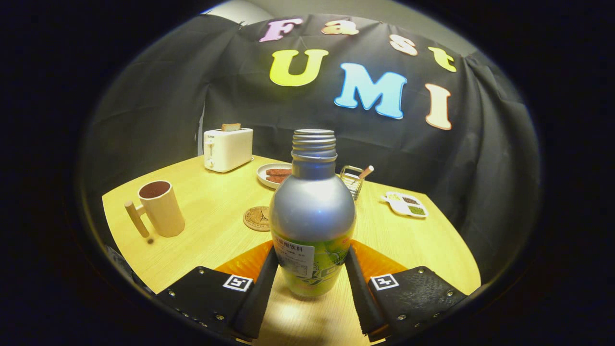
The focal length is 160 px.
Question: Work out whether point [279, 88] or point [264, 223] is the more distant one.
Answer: Point [279, 88].

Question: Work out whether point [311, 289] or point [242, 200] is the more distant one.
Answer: Point [242, 200].

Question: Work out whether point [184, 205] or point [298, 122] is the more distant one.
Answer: Point [298, 122].

